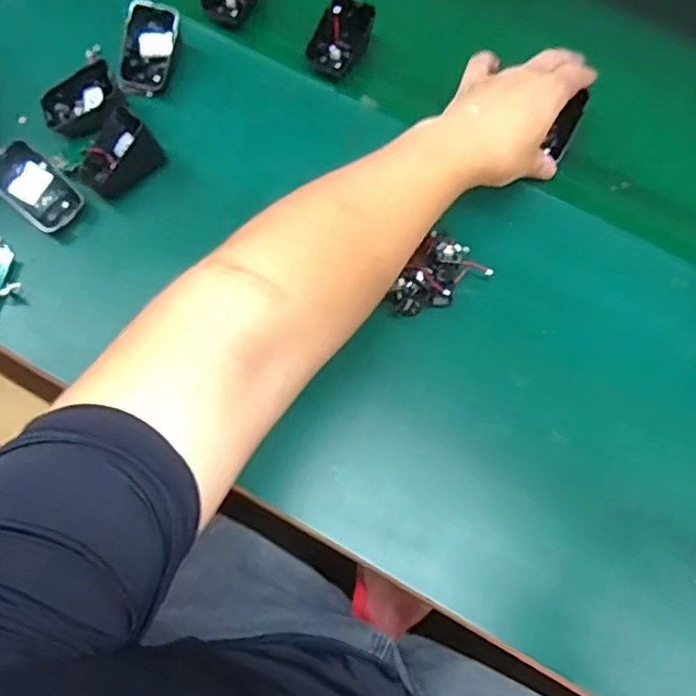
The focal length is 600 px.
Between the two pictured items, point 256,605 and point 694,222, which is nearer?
point 256,605

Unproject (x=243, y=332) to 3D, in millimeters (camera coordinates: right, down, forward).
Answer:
(-54, -7, 310)

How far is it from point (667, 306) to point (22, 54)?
62.4cm

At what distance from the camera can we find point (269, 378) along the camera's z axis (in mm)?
324

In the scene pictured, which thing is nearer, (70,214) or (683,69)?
(70,214)

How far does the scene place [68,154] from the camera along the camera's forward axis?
528 millimetres

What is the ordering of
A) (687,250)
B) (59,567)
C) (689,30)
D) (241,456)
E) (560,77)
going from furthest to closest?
(687,250) → (689,30) → (560,77) → (241,456) → (59,567)

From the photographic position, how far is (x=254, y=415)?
318mm

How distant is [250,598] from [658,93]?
1.09m

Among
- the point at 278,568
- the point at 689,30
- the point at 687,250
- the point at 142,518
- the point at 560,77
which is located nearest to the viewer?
the point at 142,518

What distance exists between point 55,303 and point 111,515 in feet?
1.09

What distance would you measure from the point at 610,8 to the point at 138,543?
3.925 ft

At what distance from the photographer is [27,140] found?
1.653 ft

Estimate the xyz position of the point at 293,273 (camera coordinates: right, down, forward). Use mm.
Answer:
(-29, -39, 326)

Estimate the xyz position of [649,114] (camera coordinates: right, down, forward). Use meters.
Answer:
(0.552, -0.424, 1.122)

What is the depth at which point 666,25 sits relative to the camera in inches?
41.13

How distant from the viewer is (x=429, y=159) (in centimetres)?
40.7

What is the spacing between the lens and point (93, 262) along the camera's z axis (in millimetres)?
526

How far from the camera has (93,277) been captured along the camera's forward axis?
52.9 cm

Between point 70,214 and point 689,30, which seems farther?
point 689,30

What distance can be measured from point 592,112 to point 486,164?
881 millimetres

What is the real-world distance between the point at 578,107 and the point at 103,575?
509mm

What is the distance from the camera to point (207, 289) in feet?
1.00
